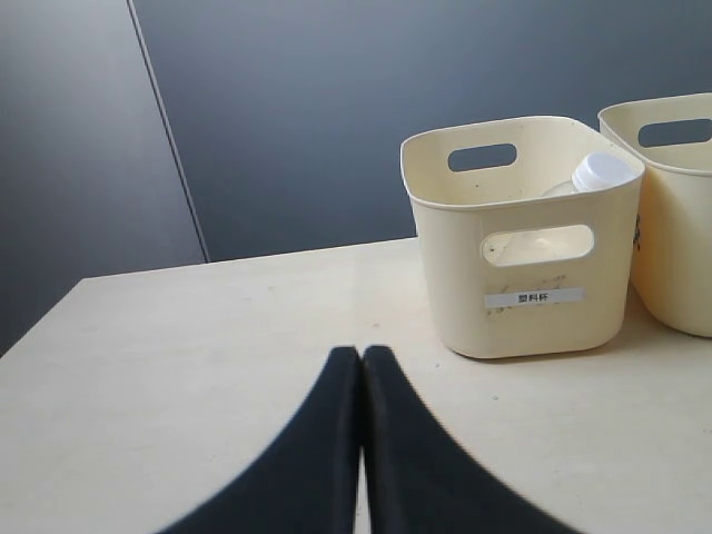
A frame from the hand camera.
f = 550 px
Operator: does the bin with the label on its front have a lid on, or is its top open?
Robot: its top is open, with no lid on it.
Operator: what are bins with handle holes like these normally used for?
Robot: they're used for storing and carrying things.
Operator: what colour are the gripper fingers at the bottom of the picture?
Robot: dark, nearly black
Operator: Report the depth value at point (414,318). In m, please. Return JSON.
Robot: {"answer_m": 0.553}
